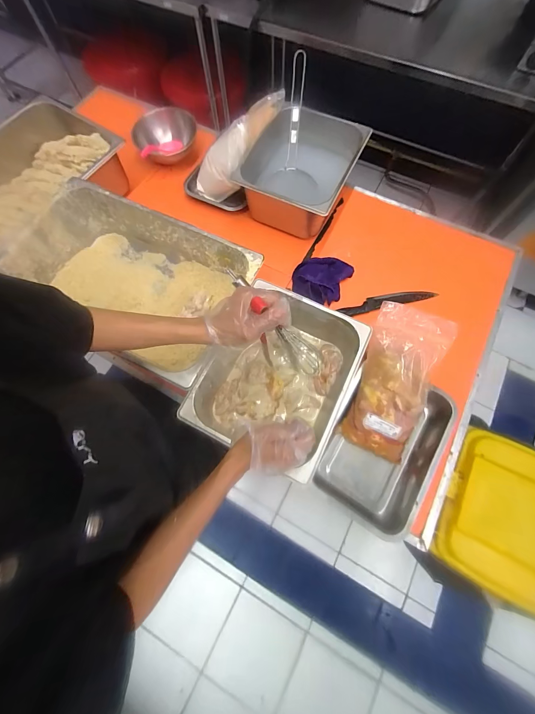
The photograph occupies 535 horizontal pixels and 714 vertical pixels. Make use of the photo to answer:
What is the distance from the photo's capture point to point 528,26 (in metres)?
1.013

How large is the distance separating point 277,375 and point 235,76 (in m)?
1.591

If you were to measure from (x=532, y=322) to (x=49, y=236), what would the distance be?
2.274m

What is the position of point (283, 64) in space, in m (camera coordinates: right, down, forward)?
(0.066, -1.291, 1.209)

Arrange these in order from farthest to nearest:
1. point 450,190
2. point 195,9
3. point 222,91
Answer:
1. point 450,190
2. point 222,91
3. point 195,9

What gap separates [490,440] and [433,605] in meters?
0.777

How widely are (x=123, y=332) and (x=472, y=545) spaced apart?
986 millimetres

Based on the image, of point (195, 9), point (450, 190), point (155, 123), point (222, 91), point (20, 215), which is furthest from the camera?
point (450, 190)

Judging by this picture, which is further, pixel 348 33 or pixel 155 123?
pixel 348 33

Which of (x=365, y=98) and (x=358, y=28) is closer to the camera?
(x=358, y=28)

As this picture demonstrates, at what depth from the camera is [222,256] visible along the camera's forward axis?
684mm

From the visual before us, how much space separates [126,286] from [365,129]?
75.2cm

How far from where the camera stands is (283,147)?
80.9 cm

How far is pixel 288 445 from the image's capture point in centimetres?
45.8

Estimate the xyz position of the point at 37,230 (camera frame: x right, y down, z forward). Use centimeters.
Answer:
(-53.9, -29.9, 67.2)

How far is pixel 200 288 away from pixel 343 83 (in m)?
1.342

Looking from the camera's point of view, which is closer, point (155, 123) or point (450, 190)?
point (155, 123)

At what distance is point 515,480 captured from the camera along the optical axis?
32.76 inches

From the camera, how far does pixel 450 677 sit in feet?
3.872

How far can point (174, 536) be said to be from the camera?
39.9cm

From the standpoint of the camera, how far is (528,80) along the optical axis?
924 millimetres

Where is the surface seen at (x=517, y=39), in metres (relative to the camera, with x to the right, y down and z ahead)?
(0.968, -1.240, 1.062)

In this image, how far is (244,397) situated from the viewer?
2.191ft
